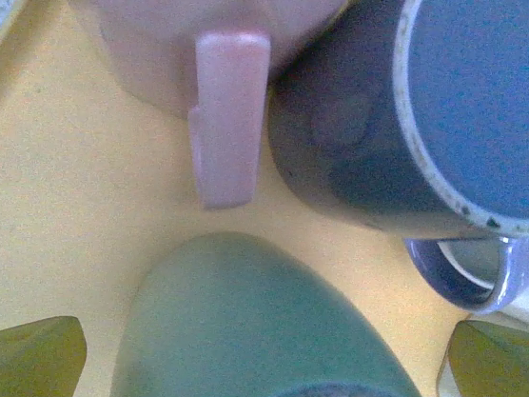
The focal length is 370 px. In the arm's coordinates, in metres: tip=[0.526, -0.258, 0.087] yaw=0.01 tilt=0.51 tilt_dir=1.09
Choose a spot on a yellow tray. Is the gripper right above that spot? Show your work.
Yellow tray: pixel (62, 251)
Spot straight below the gripper: (265, 339)
Offset right in the picture ≈ -0.065 m
Offset up in the picture ≈ 0.014 m
Picture right, in the arm's axes = (cos(yaw), sin(yaw)) = (cos(0.01), sin(0.01)) = (1.000, 0.010)
Picture up, in the arm's axes = (-sin(yaw), cos(yaw)) = (-0.010, 1.000)
Move = offset right * picture right + offset up * picture up = -0.065 * (1.000, 0.010) + 0.014 * (-0.010, 1.000) = (-0.065, 0.013) m
New position = tip + move = (0.526, -0.258) + (-0.065, 0.013) = (0.461, -0.245) m
Distance to move = sqrt((-0.065)^2 + 0.013^2) = 0.066 m
Lined up (within 0.02 m)? 0.066 >= 0.02, so no
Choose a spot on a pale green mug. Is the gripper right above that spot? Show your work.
Pale green mug: pixel (243, 319)
Spot straight below the gripper: (265, 339)
Offset right in the picture ≈ -0.008 m
Offset up in the picture ≈ 0.009 m
Picture right, in the arm's axes = (cos(yaw), sin(yaw)) = (cos(0.01), sin(0.01)) = (1.000, 0.010)
Picture up, in the arm's axes = (-sin(yaw), cos(yaw)) = (-0.010, 1.000)
Move = offset right * picture right + offset up * picture up = -0.008 * (1.000, 0.010) + 0.009 * (-0.010, 1.000) = (-0.008, 0.009) m
New position = tip + move = (0.526, -0.258) + (-0.008, 0.009) = (0.518, -0.249) m
Distance to move = sqrt((-0.008)^2 + 0.009^2) = 0.012 m
Lined up (within 0.02 m)? 0.012 < 0.02, so yes
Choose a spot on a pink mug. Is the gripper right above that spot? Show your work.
Pink mug: pixel (161, 32)
Spot straight below the gripper: (265, 339)
Offset right in the picture ≈ -0.025 m
Offset up in the picture ≈ 0.068 m
Picture right, in the arm's axes = (cos(yaw), sin(yaw)) = (cos(0.01), sin(0.01)) = (1.000, 0.010)
Picture up, in the arm's axes = (-sin(yaw), cos(yaw)) = (-0.010, 1.000)
Move = offset right * picture right + offset up * picture up = -0.025 * (1.000, 0.010) + 0.068 * (-0.010, 1.000) = (-0.026, 0.068) m
New position = tip + move = (0.526, -0.258) + (-0.026, 0.068) = (0.500, -0.190) m
Distance to move = sqrt((-0.026)^2 + 0.068^2) = 0.073 m
Lined up (within 0.02 m)? 0.073 >= 0.02, so no
